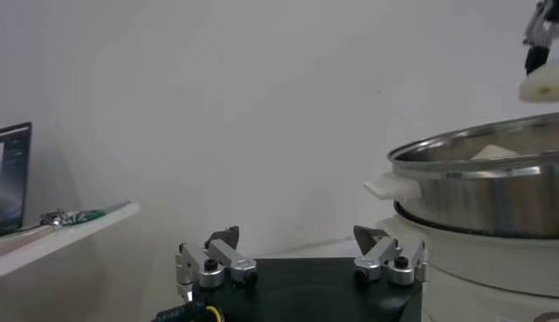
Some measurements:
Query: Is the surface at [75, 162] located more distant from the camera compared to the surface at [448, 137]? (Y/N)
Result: Y
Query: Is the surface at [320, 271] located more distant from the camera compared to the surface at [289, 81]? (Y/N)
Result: N
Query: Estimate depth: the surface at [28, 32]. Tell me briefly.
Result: I'd estimate 69.2 centimeters.
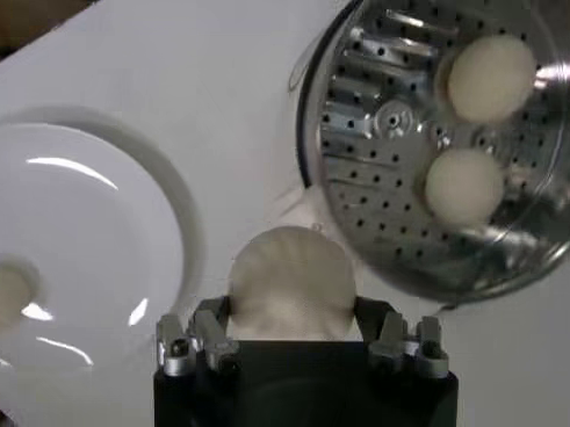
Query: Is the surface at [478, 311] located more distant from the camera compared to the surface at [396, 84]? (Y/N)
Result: Y
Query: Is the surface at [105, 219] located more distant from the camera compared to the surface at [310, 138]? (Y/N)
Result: Y
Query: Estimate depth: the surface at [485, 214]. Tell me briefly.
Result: I'd estimate 36.3 centimeters.
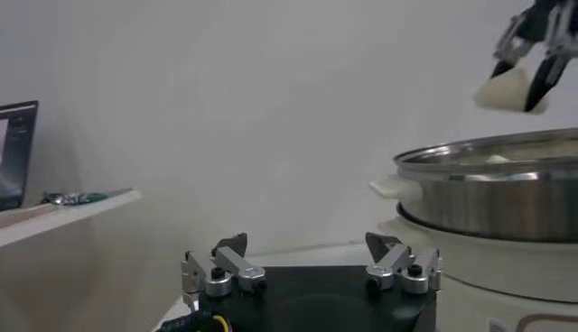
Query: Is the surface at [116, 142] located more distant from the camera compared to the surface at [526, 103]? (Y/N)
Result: Y
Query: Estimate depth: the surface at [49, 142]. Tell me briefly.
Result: I'd estimate 74.7 centimeters.
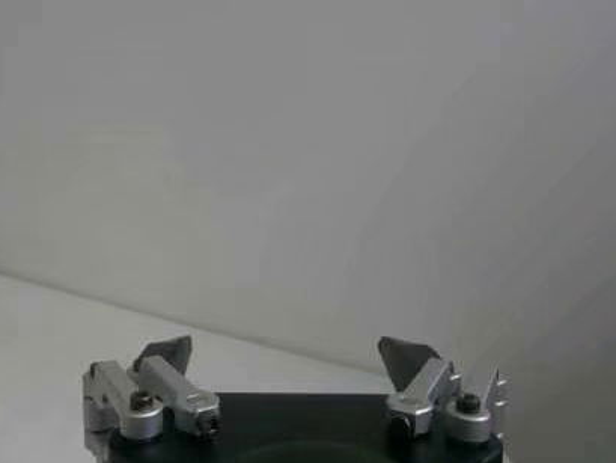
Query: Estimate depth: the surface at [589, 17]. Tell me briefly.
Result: I'd estimate 49.8 centimeters.
